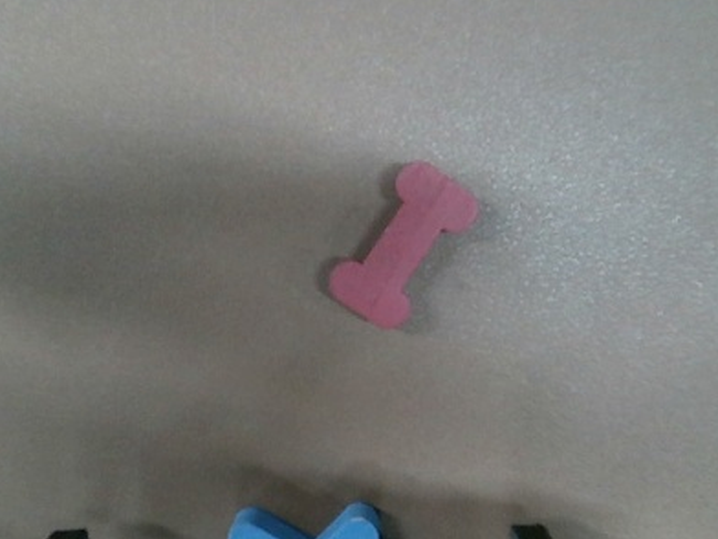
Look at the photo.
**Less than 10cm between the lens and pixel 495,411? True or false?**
false

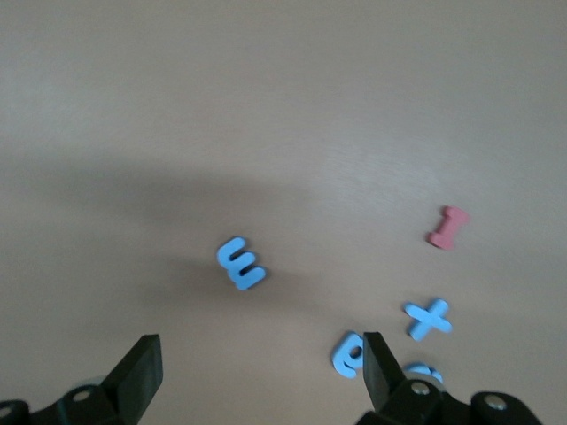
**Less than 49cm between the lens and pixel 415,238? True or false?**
true

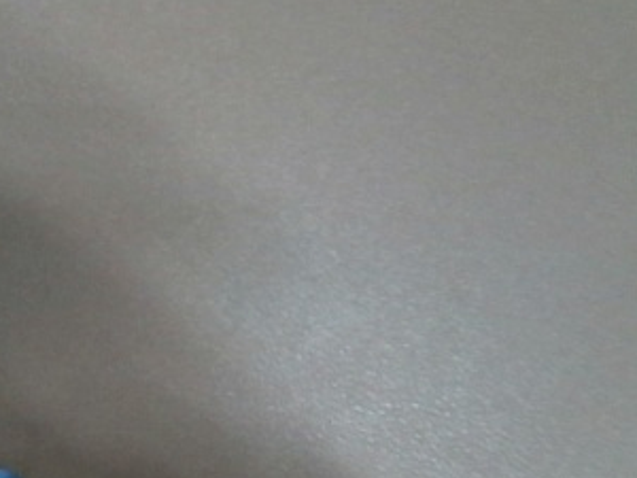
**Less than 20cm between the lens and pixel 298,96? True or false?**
true

